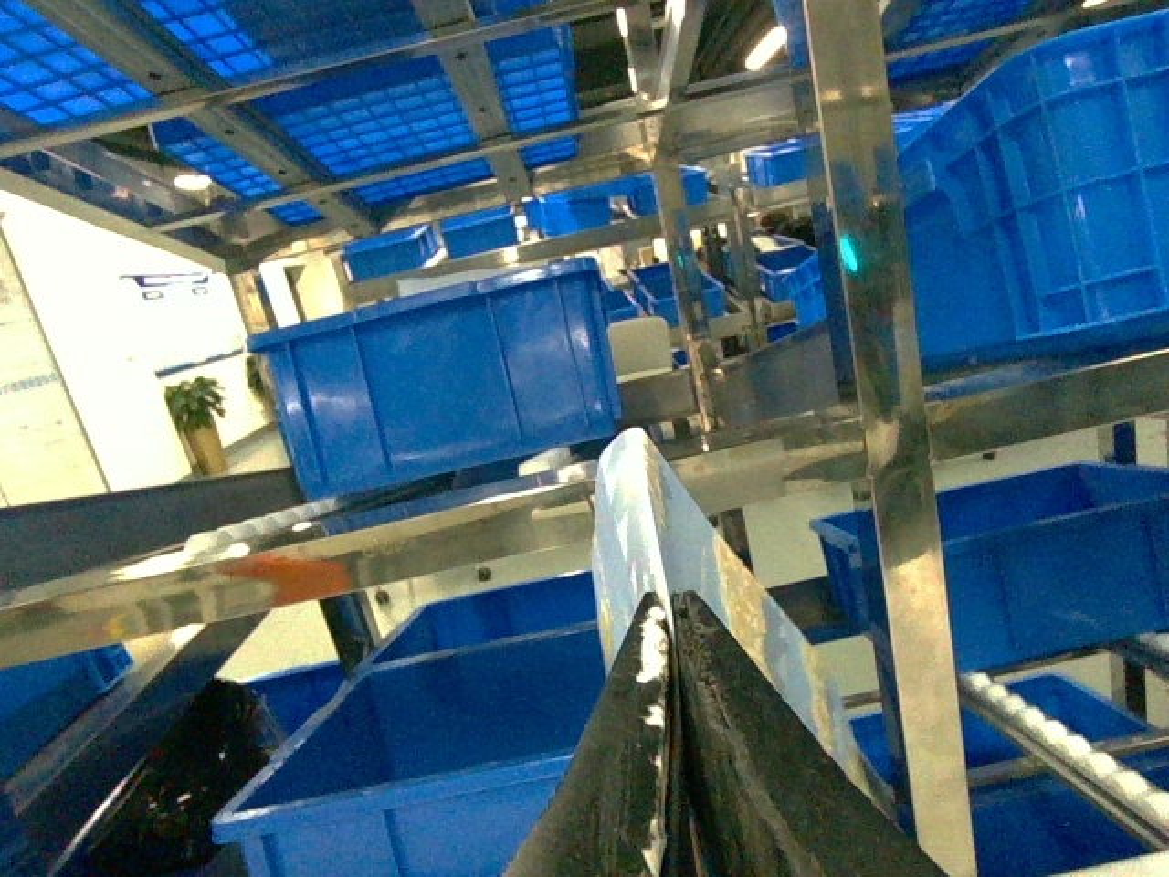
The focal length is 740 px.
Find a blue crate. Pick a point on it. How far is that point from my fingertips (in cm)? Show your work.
Where the fingertips would meet: at (666, 617), depth: about 10.0 cm
Blue crate: at (464, 375), depth: about 72.5 cm
Forward = object depth - fingertip depth = 72.5 - 10.0 = 62.5 cm
Right of the fingertips: about -14.4 cm
Down from the fingertips: about -9.7 cm
Distance = sqrt(forward^2 + right^2 + down^2) = sqrt(62.5^2 + (-14.4)^2 + (-9.7)^2) = 64.9 cm
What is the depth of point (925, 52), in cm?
86.7
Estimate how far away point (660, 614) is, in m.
0.089
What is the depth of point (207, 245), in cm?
100.2
